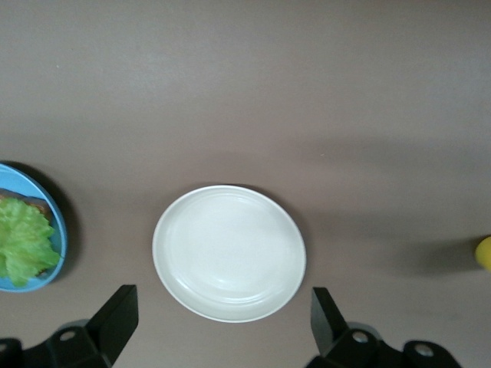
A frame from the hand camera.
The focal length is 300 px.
- Would you disagree or agree that, from the camera's view, the lettuce is not on the gripper's left?
= disagree
- To put the lettuce at the image centre by sliding the object itself, should it move left or right?
= right
